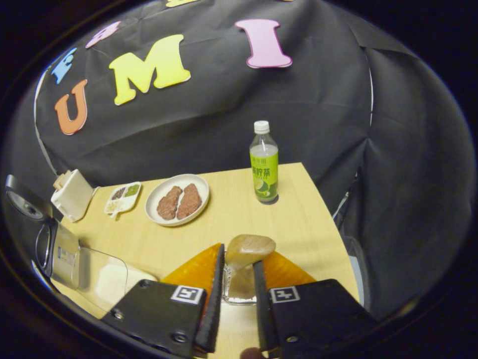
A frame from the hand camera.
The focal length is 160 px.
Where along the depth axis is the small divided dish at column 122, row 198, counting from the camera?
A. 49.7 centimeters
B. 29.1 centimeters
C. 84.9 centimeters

A

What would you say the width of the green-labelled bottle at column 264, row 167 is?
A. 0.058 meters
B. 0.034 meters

A

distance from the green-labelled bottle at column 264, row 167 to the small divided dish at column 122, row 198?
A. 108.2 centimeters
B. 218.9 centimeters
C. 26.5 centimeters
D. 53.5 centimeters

D

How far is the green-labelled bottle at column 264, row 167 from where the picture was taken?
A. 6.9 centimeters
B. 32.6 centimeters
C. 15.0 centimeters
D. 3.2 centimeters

B

